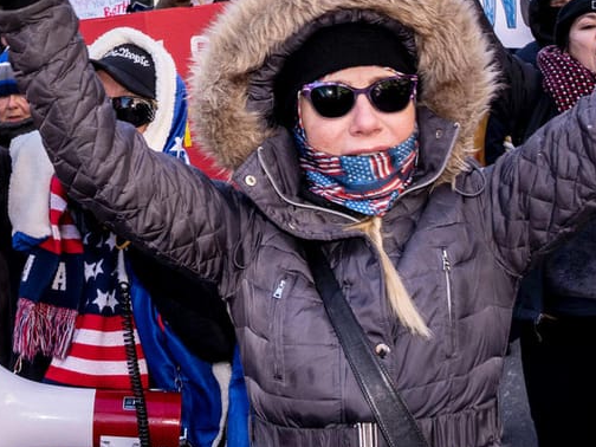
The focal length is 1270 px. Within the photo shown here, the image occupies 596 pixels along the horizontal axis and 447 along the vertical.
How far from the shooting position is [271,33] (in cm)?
258

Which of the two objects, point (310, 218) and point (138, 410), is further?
point (138, 410)

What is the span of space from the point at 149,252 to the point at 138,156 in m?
0.19

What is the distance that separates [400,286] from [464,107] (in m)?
0.49

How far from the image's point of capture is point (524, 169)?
2545 mm

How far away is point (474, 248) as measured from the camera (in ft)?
8.22

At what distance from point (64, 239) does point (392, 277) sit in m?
1.03

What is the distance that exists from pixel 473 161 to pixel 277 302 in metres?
0.61

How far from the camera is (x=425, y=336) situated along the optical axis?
7.81 ft

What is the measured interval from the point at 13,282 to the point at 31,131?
43cm

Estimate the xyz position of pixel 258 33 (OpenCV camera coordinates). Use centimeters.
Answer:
(-8, -39, 259)

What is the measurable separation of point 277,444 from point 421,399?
11.8 inches

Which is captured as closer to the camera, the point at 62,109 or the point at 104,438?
the point at 62,109

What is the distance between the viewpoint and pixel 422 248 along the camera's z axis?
246cm

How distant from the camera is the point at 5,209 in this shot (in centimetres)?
327

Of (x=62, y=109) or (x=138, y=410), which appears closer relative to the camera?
(x=62, y=109)

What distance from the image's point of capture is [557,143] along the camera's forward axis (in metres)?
2.50

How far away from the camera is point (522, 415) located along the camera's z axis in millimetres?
6468

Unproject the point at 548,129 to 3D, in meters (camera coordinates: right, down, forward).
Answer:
(0.51, -0.19, 2.55)

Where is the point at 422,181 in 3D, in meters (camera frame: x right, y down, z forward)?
(0.25, -0.08, 2.53)

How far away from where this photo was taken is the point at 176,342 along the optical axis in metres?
3.00
